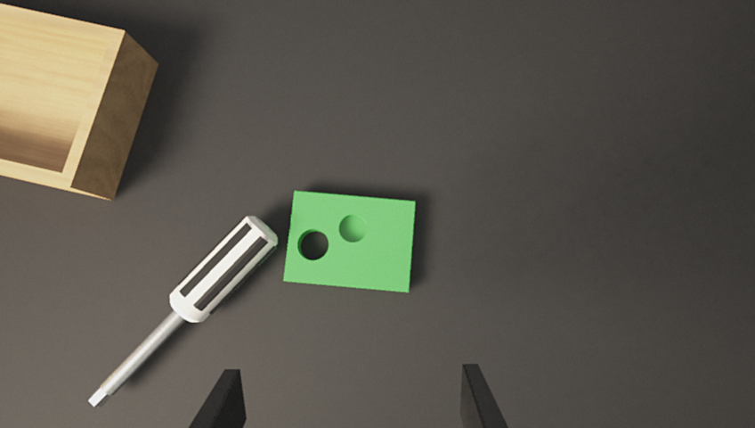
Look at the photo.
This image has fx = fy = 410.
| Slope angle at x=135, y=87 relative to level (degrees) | 90 degrees |
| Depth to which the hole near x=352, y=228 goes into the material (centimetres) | 0.7 centimeters |
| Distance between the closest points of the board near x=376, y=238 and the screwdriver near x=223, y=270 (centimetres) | 0.7 centimeters |
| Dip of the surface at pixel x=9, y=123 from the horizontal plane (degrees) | 0 degrees |
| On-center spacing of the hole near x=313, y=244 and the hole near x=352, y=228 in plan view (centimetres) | 2.7 centimeters |
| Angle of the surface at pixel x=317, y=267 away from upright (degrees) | 90 degrees |
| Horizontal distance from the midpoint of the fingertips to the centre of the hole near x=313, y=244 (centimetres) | 7.1 centimeters |
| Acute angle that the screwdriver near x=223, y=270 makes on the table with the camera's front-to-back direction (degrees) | 42 degrees |
